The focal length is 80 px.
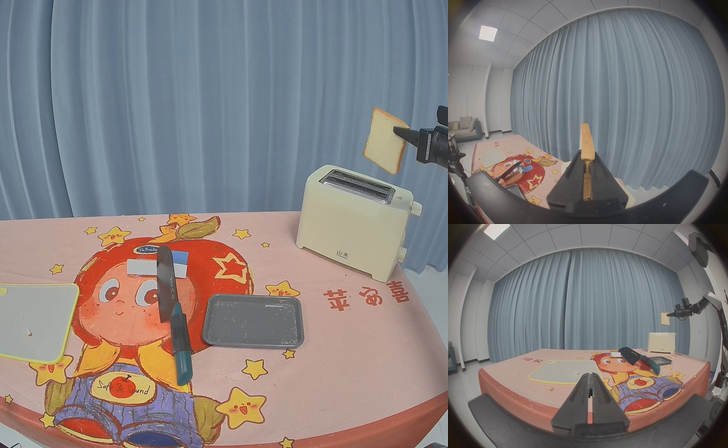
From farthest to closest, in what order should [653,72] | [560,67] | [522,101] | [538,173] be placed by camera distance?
[522,101], [560,67], [653,72], [538,173]

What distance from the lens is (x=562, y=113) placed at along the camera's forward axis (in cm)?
106.2

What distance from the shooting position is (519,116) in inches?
70.34

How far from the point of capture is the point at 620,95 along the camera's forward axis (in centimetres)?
70.9

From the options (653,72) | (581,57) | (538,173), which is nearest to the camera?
(538,173)

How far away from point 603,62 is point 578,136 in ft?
3.185

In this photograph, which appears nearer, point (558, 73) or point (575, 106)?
point (575, 106)

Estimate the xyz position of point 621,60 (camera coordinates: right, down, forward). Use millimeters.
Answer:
(365, -557, 685)

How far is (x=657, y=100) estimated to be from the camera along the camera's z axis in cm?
56.7

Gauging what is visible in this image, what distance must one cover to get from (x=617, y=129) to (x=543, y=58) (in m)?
1.800

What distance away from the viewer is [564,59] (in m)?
1.003

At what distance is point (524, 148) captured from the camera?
49.0 cm

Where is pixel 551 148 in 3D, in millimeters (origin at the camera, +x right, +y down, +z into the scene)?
(-615, 614, 1129)

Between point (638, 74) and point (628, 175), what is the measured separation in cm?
117.0

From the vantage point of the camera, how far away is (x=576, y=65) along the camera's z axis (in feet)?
3.002

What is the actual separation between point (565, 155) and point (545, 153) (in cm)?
70.4

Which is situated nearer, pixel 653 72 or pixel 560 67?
pixel 653 72

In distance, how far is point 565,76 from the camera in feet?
3.360

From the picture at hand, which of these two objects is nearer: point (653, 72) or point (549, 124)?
point (653, 72)

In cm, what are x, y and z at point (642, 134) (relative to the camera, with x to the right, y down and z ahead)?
(56.1, 23.7, 65.4)

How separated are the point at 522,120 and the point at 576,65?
6.542ft

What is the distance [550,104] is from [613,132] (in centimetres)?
96.9
